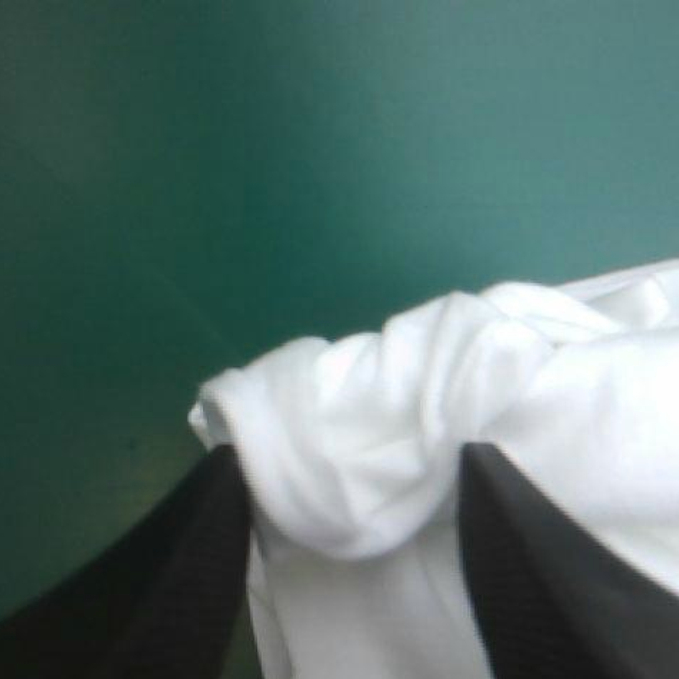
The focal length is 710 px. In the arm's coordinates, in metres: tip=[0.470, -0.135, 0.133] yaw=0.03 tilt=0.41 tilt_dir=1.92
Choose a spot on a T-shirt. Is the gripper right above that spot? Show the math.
T-shirt: at (373, 443)
Spot straight below the gripper: (364, 488)
Offset right in the image ≈ 0.001 m
Offset up in the image ≈ 0.007 m
Image right, in the arm's axes = (cos(yaw), sin(yaw)) = (cos(0.03), sin(0.03)) = (1.000, 0.030)
Image up, in the arm's axes = (-sin(yaw), cos(yaw)) = (-0.030, 1.000)
Move = offset right × image right + offset up × image up = 0.001 × (1.000, 0.030) + 0.007 × (-0.030, 1.000) = (0.001, 0.007) m
Target = tip + move = (0.470, -0.135) + (0.001, 0.007) = (0.471, -0.128) m
Length of the move = √(0.001² + 0.007²) = 0.007 m
Lined up (within 0.02 m)? 0.007 < 0.02, so yes
